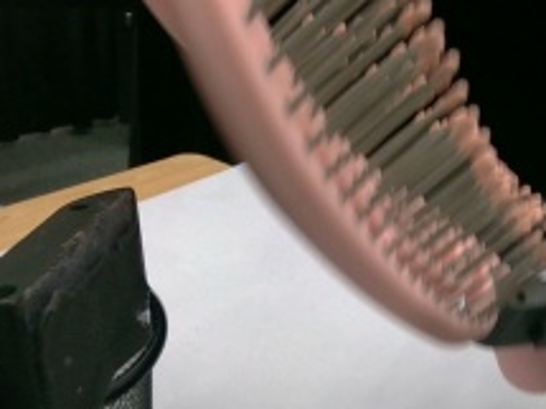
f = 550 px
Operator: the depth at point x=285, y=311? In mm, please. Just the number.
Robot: 371
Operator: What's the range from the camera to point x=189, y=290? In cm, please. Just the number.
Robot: 38.3
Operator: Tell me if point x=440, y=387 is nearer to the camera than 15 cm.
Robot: No.
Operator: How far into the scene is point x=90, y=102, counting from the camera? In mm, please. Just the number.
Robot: 2480
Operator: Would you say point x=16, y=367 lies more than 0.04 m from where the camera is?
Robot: Yes.
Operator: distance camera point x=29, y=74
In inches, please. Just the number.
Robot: 87.7
